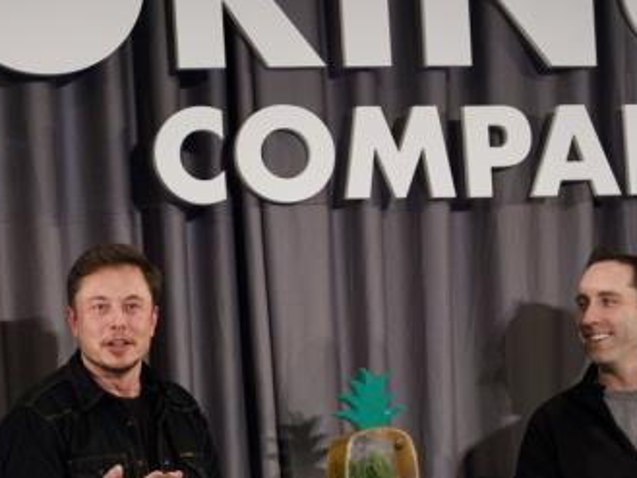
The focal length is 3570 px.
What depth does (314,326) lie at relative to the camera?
9.62 metres

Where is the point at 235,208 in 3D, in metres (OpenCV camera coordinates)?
(-0.23, -0.08, 9.66)

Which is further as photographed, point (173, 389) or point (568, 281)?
point (568, 281)

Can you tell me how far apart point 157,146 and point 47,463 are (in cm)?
172

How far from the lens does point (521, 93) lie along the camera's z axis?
33.2 ft

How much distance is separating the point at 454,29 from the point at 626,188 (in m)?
0.68

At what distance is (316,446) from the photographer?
9544 millimetres

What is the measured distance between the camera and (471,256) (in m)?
9.98

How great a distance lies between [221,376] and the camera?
9449mm

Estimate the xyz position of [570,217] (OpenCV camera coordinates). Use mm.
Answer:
(710, -60, 10079)

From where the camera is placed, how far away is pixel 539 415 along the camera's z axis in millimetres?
9223

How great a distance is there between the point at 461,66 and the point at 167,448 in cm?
209

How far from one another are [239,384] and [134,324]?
1.21 m

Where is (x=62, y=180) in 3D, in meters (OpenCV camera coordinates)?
(-0.68, -0.15, 9.49)

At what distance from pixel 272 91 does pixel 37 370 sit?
1.04 metres

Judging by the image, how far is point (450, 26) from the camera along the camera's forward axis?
9914 mm

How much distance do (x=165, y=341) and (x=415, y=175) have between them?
3.23 feet

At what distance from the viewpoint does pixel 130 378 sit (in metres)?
8.31

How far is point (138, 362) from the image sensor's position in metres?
8.33

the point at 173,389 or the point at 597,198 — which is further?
the point at 597,198
